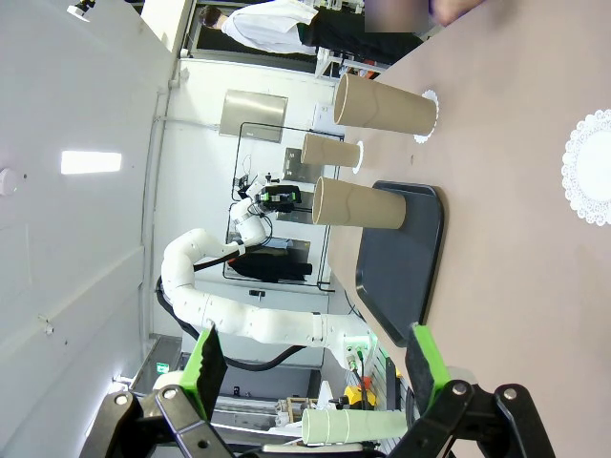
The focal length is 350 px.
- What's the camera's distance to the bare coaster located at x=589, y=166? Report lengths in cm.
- Its depth is about 22.1 cm.
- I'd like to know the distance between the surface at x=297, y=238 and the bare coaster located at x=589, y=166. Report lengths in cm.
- About 426.8 cm, straight-line.
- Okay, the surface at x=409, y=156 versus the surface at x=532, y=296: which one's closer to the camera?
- The closer one is the surface at x=532, y=296.
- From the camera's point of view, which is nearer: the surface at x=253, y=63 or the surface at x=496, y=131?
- The closer one is the surface at x=496, y=131.
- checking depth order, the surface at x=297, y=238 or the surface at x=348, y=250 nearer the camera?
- The surface at x=348, y=250 is closer to the camera.
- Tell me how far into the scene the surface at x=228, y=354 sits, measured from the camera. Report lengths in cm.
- Roughly 443.4 cm from the viewpoint.
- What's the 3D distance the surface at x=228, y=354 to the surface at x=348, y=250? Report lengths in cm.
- It's about 399.4 cm.
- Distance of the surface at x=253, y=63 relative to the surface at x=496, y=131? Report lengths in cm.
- They're about 441.5 cm apart.
